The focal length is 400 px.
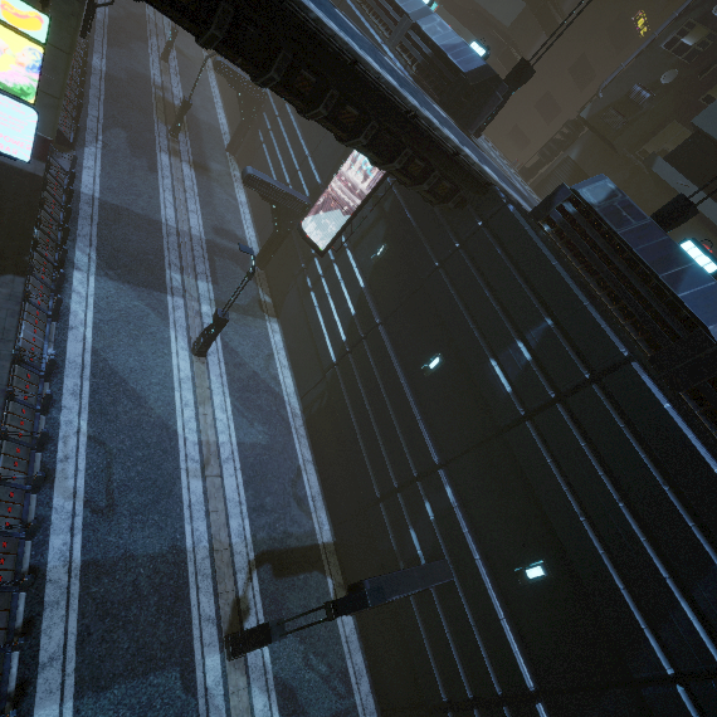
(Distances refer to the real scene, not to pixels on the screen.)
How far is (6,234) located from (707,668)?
75.4ft

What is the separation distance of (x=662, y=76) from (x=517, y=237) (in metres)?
16.4

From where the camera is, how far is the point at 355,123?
1039 centimetres

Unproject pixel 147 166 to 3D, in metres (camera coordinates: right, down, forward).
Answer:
(-11.72, -10.60, 22.24)

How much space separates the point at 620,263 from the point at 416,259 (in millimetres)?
6429

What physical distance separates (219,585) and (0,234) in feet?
47.5

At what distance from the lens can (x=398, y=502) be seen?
13.6 metres

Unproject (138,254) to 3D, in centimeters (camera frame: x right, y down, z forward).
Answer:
(-992, -465, 1792)

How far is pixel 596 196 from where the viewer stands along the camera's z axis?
11.5 metres

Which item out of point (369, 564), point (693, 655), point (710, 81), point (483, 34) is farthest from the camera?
point (483, 34)

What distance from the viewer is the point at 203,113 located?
101ft

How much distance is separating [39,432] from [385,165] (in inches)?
496

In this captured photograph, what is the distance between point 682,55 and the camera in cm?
2029

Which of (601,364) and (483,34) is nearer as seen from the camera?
(601,364)

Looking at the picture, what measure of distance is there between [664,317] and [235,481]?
13672 millimetres

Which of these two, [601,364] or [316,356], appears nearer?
[601,364]

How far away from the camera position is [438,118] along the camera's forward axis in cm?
1175

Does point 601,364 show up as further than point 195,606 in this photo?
No

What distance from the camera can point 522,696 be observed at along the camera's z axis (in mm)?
10193

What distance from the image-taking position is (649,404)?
30.1 feet

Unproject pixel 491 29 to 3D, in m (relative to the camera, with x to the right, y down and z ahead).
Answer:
(9.81, -24.51, 31.37)

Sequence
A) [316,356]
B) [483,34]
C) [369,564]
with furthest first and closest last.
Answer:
[483,34] → [316,356] → [369,564]

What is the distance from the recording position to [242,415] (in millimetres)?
16355
